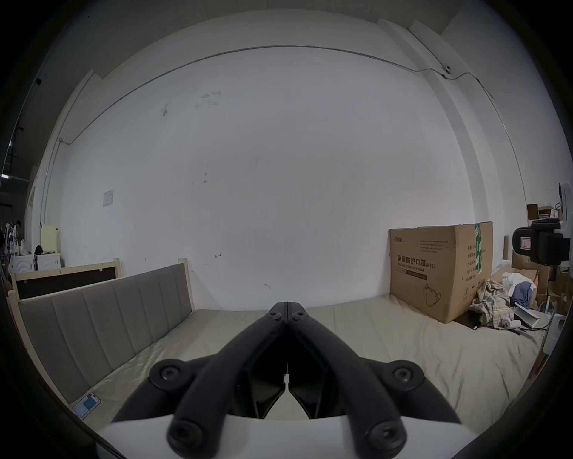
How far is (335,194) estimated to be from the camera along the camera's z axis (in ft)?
3.692

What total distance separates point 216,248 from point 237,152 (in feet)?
2.336

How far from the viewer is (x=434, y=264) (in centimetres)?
67.3

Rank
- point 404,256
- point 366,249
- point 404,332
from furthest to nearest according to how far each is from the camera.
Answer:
1. point 366,249
2. point 404,256
3. point 404,332

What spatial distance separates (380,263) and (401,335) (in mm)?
620

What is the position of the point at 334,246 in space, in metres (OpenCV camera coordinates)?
(0.326, 0.111, 1.116)

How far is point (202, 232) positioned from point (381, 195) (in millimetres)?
1342

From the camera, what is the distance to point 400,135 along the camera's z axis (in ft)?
3.712

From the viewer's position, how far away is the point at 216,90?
1.164 metres

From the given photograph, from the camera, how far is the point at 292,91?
1156mm

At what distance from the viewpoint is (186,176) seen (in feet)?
3.720

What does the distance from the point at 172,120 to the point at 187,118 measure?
0.655 ft

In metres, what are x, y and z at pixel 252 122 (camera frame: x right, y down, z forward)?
(-0.273, -0.850, 1.148)

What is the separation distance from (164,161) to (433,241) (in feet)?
6.570

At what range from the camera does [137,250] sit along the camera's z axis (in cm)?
110.1

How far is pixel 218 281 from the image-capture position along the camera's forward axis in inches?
43.64

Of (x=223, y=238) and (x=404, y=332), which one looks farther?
(x=223, y=238)

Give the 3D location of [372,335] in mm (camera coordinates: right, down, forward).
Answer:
(405, 498, 637)

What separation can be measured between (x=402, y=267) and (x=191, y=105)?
2243 millimetres

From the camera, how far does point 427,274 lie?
2.364 feet

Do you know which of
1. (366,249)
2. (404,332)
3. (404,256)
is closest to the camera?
(404,332)
